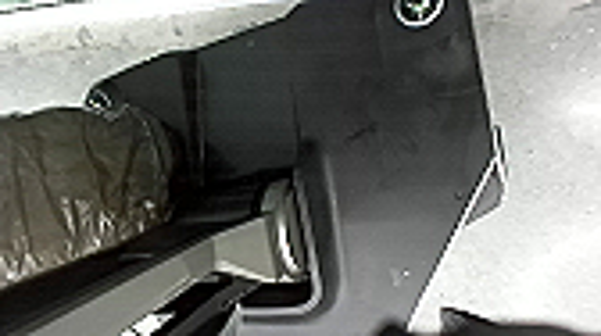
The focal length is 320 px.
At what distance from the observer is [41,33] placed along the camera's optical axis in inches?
36.45

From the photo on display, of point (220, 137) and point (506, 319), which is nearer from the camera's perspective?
point (220, 137)

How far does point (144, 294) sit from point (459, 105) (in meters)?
0.369

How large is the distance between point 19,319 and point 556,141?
2.465 ft

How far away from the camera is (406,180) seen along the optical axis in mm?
401

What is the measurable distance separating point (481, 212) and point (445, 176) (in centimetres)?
6.3

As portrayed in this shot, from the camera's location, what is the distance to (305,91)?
43.5cm

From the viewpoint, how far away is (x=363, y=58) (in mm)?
412

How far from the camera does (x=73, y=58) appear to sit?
0.894 meters

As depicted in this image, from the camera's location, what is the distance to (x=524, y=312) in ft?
2.064

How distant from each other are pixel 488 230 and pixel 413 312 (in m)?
0.335

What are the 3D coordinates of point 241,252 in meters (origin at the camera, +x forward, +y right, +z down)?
(0.324, -0.058, 0.085)

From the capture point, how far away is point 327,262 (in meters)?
0.420

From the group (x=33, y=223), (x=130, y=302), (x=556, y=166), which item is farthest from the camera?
(x=556, y=166)

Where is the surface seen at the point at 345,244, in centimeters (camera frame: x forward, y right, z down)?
(42.0, 5.9, 10.1)

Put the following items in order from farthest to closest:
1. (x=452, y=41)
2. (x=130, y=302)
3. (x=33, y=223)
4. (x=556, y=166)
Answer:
(x=556, y=166) > (x=452, y=41) > (x=33, y=223) > (x=130, y=302)

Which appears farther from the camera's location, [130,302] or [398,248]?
[398,248]

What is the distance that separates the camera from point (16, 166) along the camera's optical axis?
307mm

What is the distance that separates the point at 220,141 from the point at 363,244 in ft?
0.873

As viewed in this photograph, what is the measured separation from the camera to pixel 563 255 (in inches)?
23.63

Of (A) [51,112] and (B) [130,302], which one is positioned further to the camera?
(A) [51,112]

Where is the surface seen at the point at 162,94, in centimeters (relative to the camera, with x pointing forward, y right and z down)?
(52.4, -22.2, -11.9)

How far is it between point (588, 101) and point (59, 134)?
0.792 meters
